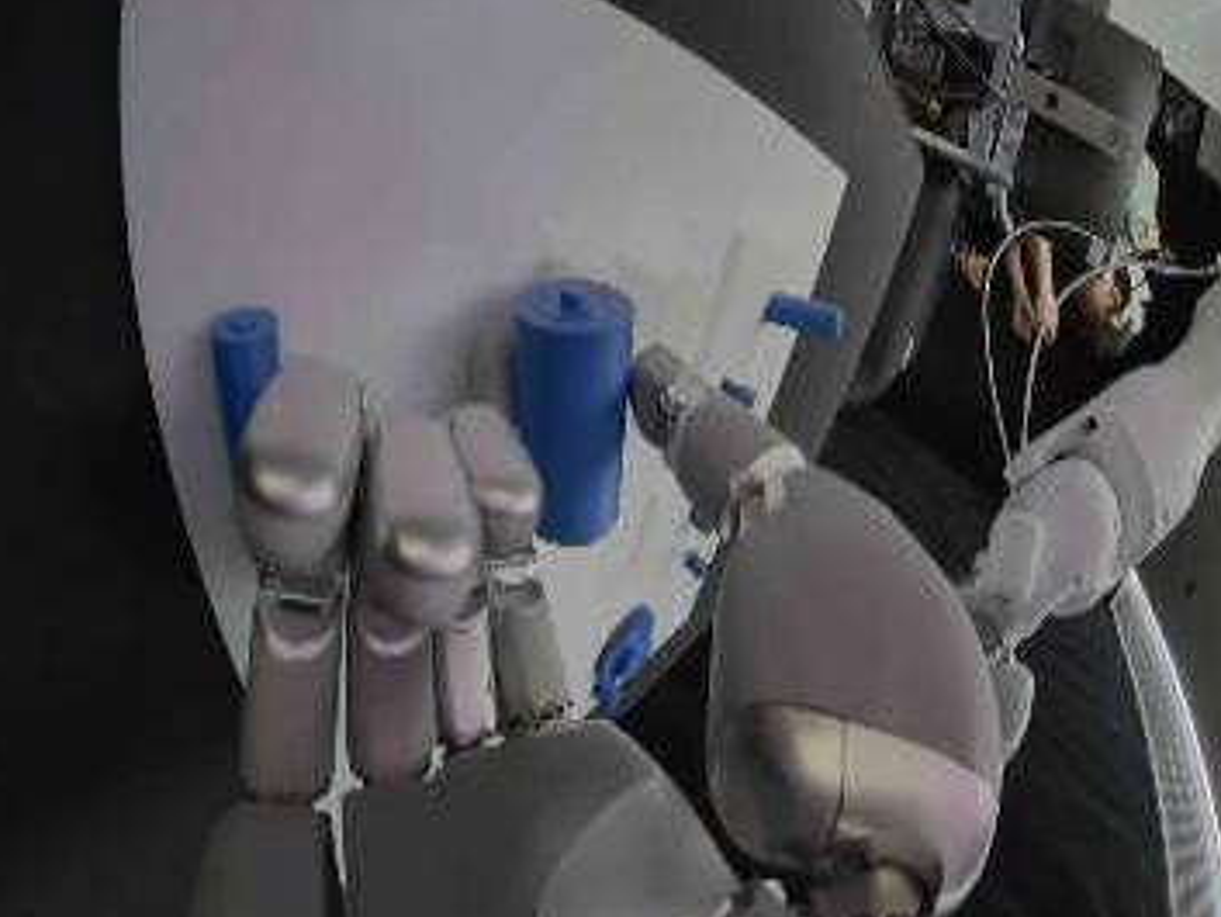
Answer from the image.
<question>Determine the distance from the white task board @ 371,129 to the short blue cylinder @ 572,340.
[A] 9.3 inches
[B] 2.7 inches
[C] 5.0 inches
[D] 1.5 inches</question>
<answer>B</answer>
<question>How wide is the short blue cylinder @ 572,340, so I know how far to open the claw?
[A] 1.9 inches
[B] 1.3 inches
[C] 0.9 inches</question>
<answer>B</answer>
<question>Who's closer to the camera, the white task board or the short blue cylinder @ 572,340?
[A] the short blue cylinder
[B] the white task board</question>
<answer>B</answer>
